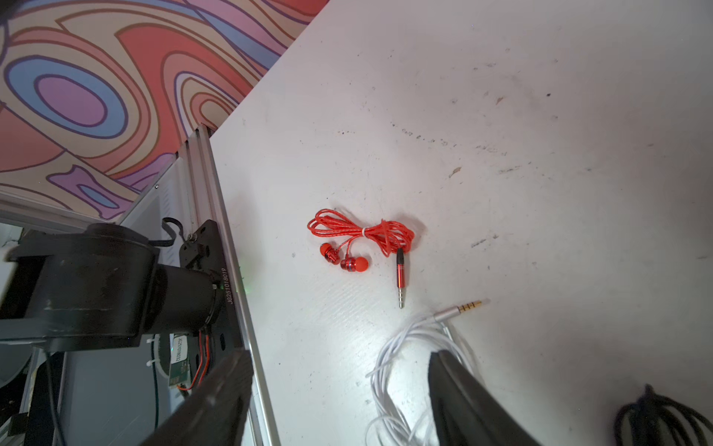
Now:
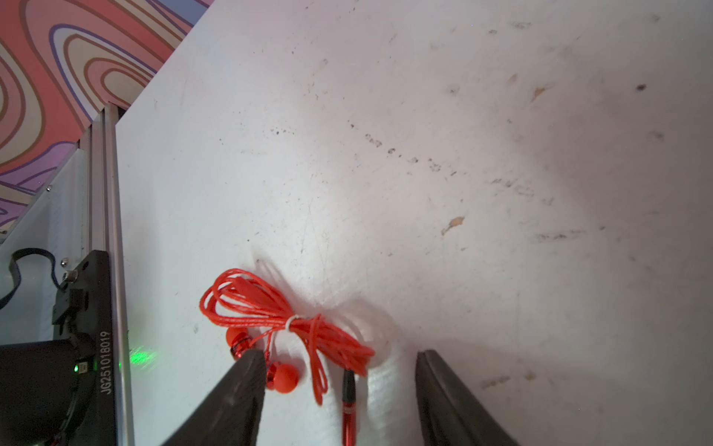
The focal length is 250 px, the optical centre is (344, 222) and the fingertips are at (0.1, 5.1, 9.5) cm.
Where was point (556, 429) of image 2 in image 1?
[508, 256]
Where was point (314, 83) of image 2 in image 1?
[366, 101]
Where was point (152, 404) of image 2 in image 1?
[265, 304]
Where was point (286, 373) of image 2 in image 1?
[361, 260]
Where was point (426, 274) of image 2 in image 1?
[440, 198]
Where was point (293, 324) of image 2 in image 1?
[366, 230]
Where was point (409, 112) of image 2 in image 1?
[428, 114]
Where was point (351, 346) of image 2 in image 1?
[403, 231]
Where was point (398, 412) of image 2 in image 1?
[426, 270]
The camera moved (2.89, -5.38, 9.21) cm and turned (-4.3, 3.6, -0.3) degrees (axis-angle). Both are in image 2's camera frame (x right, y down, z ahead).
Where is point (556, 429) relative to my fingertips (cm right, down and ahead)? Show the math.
In image 1: (508, 256)
Lens distortion: small
With the camera's turn undone = (508, 256) rotated by (4.3, -3.6, 0.3) degrees = (485, 237)
Shift in y = 237 - 429 = -192 px
Pixels from centre = 237 - 222 = 15 px
Depth = (focal length × move down - pixels from centre × move ahead) / shift = (250 × (-5.38) - 15 × 9.21) / (-192) = (-1345 - 138.15) / (-192) = -1483.15 / (-192) = 7.7 cm
Right of the camera ≈ 6.6 cm
Down from the camera ≈ 5.9 cm
From the fingertips = (right, down, depth) - fingertips = (6.6, 5.9, 7.7) - (0.1, 5.1, 9.5) = (6.5, 0.8, -1.8) cm
Between the fingers? no
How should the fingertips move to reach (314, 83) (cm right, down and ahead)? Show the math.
In image 1: (366, 101)
Lens distortion: small
With the camera's turn undone = (366, 101) rotated by (4.3, -3.6, 0.3) degrees = (352, 78)
Shift in x = 352 - 314 = 38 px
Pixels from centre = 352 - 344 = 8 px
Depth = (focal length × move right - pixels from centre × move ahead) / shift = (250 × 2.89 - 8 × 9.21) / 38 = (722.5 - 73.68) / 38 = 648.82 / 38 = 17.1 cm
Right of the camera ≈ -2.0 cm
Down from the camera ≈ -8.9 cm
From the fingertips = (right, down, depth) - fingertips = (-2.0, -8.9, 17.1) - (0.1, 5.1, 9.5) = (-2.1, -14.0, 7.6) cm
Between the fingers? no
